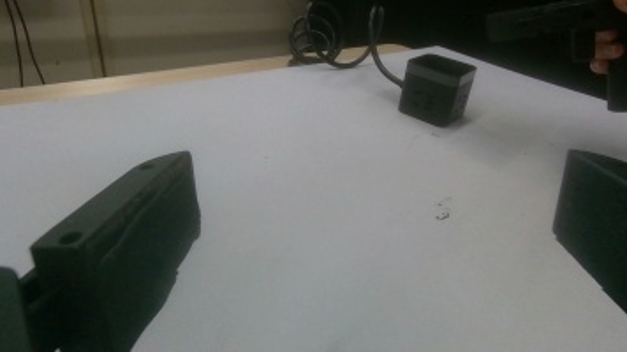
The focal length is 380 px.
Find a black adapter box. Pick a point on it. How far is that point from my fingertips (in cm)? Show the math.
Where the fingertips would meet: at (371, 166), depth ~ 11.4 cm
Black adapter box: at (437, 83), depth ~ 38.2 cm
Forward = object depth - fingertip depth = 38.2 - 11.4 = 26.8 cm
Right of the fingertips ~ 9.0 cm
Down from the fingertips ~ -6.5 cm
Straight-line distance = sqrt(forward**2 + right**2 + down**2) = sqrt(26.8**2 + 9.0**2 + (-6.5)**2) = 29.0 cm
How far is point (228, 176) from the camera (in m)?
0.28
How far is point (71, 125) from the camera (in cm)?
31.4
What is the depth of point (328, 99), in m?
0.43
